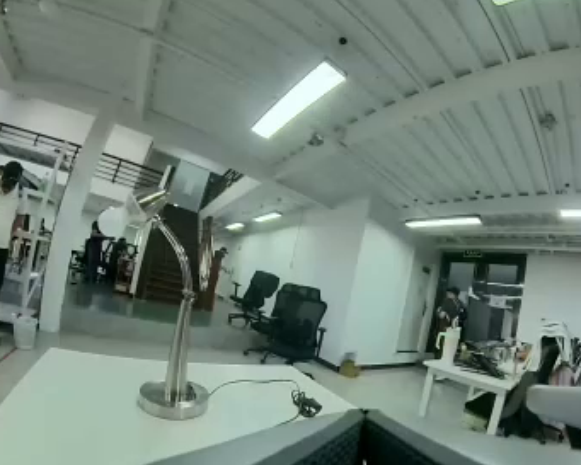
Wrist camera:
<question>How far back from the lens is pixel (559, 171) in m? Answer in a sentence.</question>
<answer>The range from the camera to pixel (559, 171) is 1.87 m.</answer>
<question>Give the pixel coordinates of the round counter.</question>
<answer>I'd need a view that shows the round counter, and this one doesn't.</answer>
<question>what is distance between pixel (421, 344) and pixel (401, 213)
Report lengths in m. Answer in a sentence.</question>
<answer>The direct distance between pixel (421, 344) and pixel (401, 213) works out to 2.67 m.</answer>
